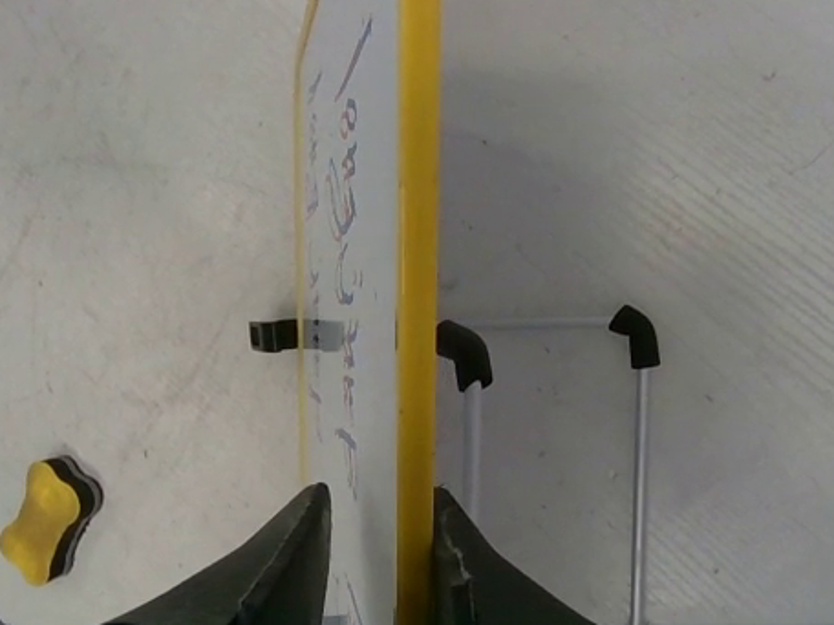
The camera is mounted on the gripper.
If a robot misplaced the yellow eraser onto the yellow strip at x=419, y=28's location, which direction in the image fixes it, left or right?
left

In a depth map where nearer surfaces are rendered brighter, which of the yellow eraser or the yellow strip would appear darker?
the yellow eraser

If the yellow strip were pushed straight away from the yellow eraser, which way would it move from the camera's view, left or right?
right

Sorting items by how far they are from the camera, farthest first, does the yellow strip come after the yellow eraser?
yes

